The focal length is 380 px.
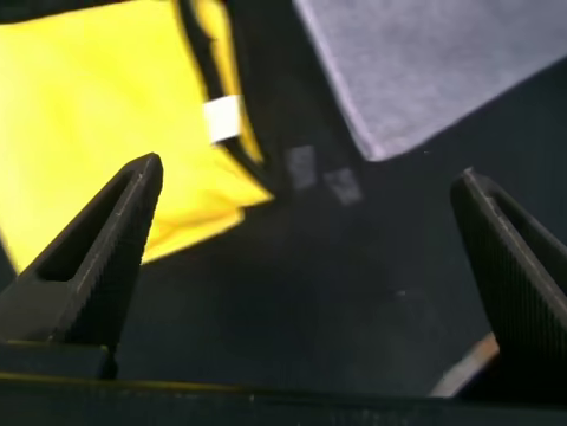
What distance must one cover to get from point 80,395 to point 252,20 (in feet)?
0.90

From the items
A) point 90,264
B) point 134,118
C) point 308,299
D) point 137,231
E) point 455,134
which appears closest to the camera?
point 90,264

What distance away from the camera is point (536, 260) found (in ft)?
0.29

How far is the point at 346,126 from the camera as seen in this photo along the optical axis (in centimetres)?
29.1

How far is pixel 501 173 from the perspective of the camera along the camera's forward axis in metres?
0.35

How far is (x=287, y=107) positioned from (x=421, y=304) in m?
0.19

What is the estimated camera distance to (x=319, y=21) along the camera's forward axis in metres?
0.28

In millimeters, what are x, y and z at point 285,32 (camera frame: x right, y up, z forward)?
(1, 131, 276)

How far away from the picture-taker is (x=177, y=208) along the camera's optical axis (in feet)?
0.69

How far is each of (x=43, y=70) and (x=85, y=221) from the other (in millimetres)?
147

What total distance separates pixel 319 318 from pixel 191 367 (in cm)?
9.4

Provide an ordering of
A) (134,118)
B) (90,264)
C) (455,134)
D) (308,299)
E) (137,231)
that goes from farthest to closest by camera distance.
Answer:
(455,134) → (308,299) → (134,118) → (137,231) → (90,264)

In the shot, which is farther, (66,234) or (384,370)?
(384,370)

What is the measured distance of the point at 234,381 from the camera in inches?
9.97

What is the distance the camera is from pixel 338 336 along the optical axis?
282 mm

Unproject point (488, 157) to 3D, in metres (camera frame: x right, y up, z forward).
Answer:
(0.179, 0.048, 0.342)

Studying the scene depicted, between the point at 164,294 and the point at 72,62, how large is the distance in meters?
0.14

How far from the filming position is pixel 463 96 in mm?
321

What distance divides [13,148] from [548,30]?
44.3 centimetres

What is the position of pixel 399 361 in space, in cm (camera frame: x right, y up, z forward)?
(9.0, -11.6, 30.1)

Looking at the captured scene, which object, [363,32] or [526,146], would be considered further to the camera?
[526,146]

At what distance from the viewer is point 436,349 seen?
1.032 ft
